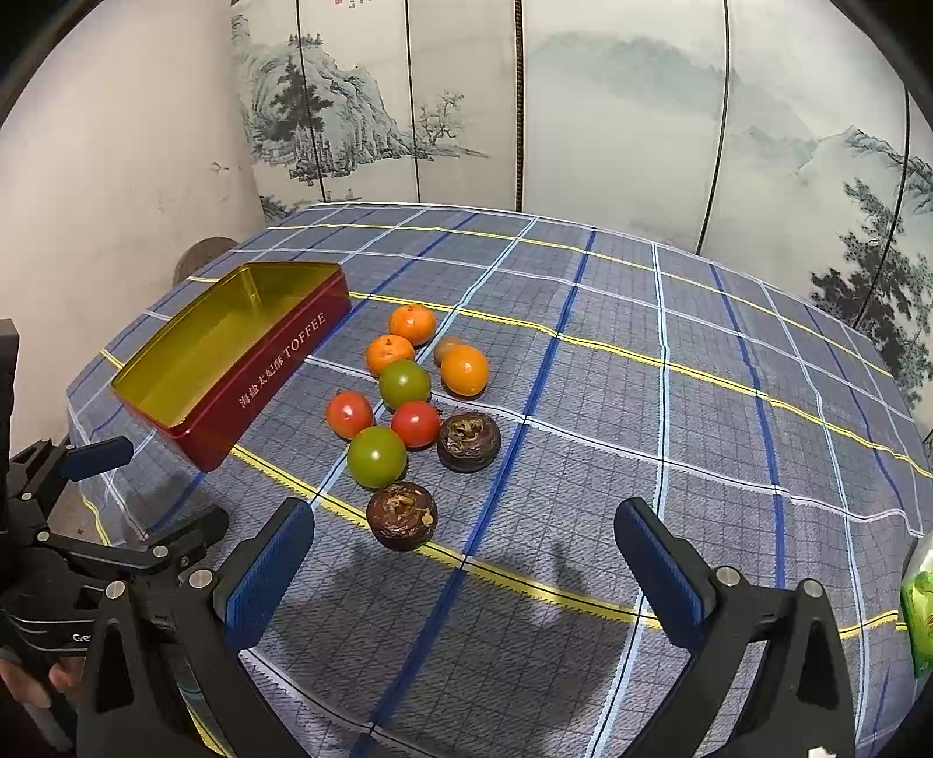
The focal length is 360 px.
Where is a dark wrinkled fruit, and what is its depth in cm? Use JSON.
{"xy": [471, 438], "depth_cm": 21.4}
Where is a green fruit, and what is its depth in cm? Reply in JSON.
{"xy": [377, 456], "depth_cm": 19.8}
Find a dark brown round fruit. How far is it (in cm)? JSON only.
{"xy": [403, 509], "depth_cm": 18.2}
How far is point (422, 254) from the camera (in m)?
0.454
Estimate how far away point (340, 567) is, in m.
0.178
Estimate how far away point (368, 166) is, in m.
1.147
